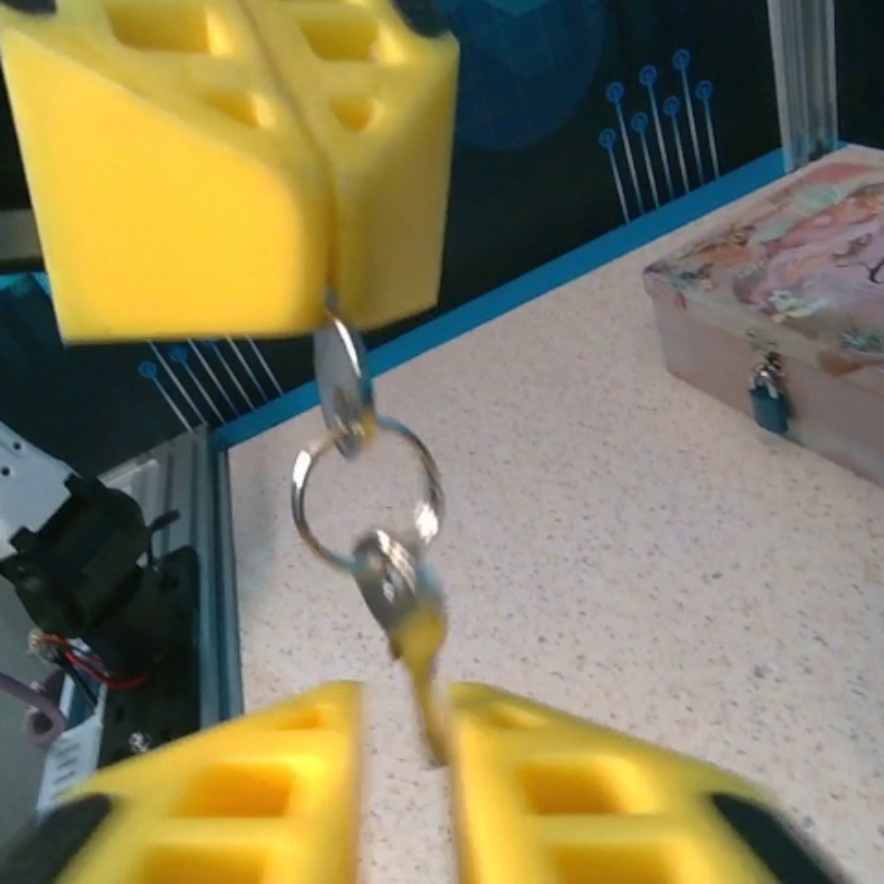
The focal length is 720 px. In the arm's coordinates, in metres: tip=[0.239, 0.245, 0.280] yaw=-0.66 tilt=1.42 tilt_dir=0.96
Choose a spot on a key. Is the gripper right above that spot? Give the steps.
Key: at (339, 383)
Spot straight below the gripper: below the image
Gap right in the image ~ 0.010 m
Gap up in the image ~ 0.007 m
Image right, in the arm's axes = (cos(yaw), sin(yaw)) = (cos(-0.66), sin(-0.66)) = (0.790, -0.613)
Image up, in the arm's axes = (-sin(yaw), cos(yaw)) = (0.613, 0.790)
Move = gap right * image right + gap up * image up = 0.010 * (0.790, -0.613) + 0.007 * (0.613, 0.790) = (0.012, -0.001) m
Target = tip + move = (0.239, 0.245) + (0.012, -0.001) = (0.251, 0.244) m
Distance to move = sqrt(0.012**2 + (-0.001)**2) = 0.012 m
Lined up (within 0.02 m)? 0.012 < 0.02, so yes
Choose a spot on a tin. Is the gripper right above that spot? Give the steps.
Tin: at (833, 350)
Spot straight below the gripper: below the image
Gap right in the image ~ 0.181 m
Gap up in the image ~ 0.284 m
Image right, in the arm's axes = (cos(yaw), sin(yaw)) = (cos(-0.66), sin(-0.66)) = (0.790, -0.613)
Image up, in the arm's axes = (-sin(yaw), cos(yaw)) = (0.613, 0.790)
Move = gap right * image right + gap up * image up = 0.181 * (0.790, -0.613) + 0.284 * (0.613, 0.790) = (0.317, 0.113) m
Target = tip + move = (0.239, 0.245) + (0.317, 0.113) = (0.556, 0.358) m
Distance to move = sqrt(0.317**2 + 0.113**2) = 0.337 m
Lined up (within 0.02 m)? 0.337 >= 0.02, so no
